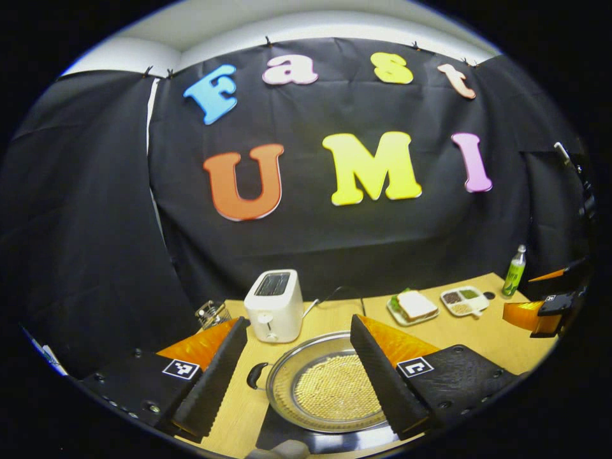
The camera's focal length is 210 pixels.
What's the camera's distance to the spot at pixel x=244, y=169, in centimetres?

66.7 centimetres

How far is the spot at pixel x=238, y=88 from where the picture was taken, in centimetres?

58.3 centimetres

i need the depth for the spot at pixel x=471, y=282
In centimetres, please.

57.0 centimetres

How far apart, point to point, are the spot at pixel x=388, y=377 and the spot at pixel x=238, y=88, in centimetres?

92.6 centimetres

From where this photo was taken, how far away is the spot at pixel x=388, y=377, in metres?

0.063 metres

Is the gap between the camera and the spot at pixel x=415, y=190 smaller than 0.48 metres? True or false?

false

